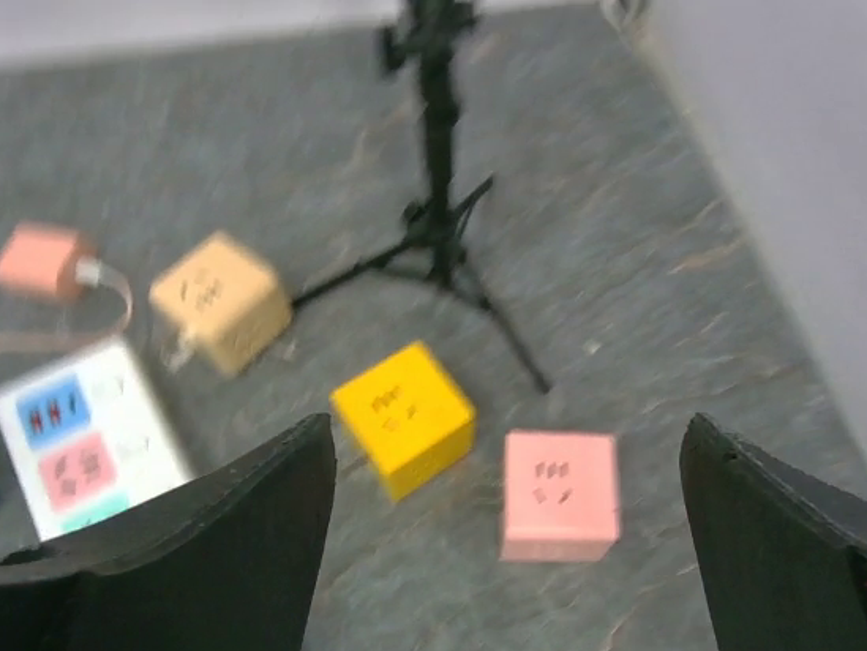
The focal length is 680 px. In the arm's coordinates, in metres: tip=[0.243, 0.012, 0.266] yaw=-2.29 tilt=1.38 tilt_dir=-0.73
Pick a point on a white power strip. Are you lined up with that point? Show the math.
White power strip: pixel (92, 446)
Going straight down, the gripper lands at: (475, 605)
Error right in the picture: about -0.219 m
Error up in the picture: about 0.078 m
Picture right, in the arm's axes = (cos(yaw), sin(yaw)) = (cos(-2.29), sin(-2.29)) = (-0.659, -0.752)
Picture up, in the arm's axes = (-sin(yaw), cos(yaw)) = (0.752, -0.659)
Move = error right * picture right + error up * picture up = -0.219 * (-0.659, -0.752) + 0.078 * (0.752, -0.659) = (0.203, 0.113) m
Goal = tip + move = (0.243, 0.012) + (0.203, 0.113) = (0.446, 0.125) m
Length of the move = sqrt(0.203^2 + 0.113^2) = 0.232 m
Lined up (within 0.02 m)? 0.232 >= 0.02, so no
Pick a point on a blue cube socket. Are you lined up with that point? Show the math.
Blue cube socket: pixel (56, 411)
Going straight down, the gripper lands at: (475, 605)
Error right in the picture: about -0.247 m
Error up in the picture: about 0.098 m
Picture right, in the arm's axes = (cos(yaw), sin(yaw)) = (cos(-2.29), sin(-2.29)) = (-0.659, -0.752)
Picture up, in the arm's axes = (-sin(yaw), cos(yaw)) = (0.752, -0.659)
Move = error right * picture right + error up * picture up = -0.247 * (-0.659, -0.752) + 0.098 * (0.752, -0.659) = (0.236, 0.121) m
Goal = tip + move = (0.243, 0.012) + (0.236, 0.121) = (0.479, 0.133) m
Length of the move = sqrt(0.236^2 + 0.121^2) = 0.265 m
Lined up (within 0.02 m)? 0.265 >= 0.02, so no
